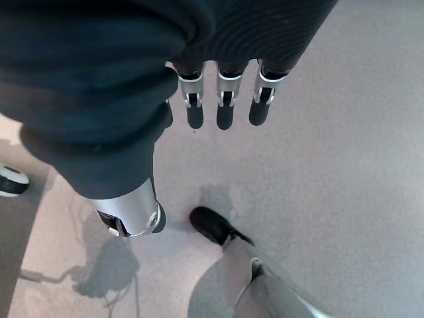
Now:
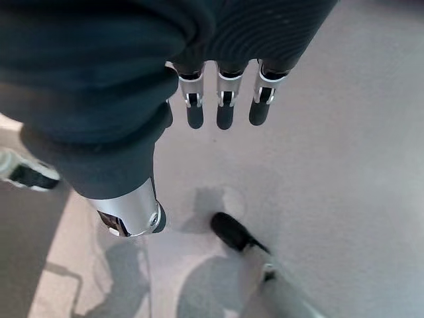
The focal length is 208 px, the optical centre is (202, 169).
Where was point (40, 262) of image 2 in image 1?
[14, 270]
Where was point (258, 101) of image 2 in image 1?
on the gripper
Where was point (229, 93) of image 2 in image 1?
on the gripper
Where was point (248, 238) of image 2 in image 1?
[229, 229]
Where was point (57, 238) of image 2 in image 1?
[31, 244]
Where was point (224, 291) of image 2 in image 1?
[208, 287]
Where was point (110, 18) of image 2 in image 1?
on the gripper
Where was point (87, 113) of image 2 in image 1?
on the gripper
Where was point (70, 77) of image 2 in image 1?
on the gripper
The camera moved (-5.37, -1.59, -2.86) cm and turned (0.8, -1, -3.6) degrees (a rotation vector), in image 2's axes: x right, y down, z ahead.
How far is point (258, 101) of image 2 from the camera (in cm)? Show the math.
Match in image 1: it moves with the camera, so can't triangulate
Depth ≈ 16.8 cm
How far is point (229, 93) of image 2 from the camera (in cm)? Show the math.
Match in image 1: it moves with the camera, so can't triangulate
Depth ≈ 17.3 cm
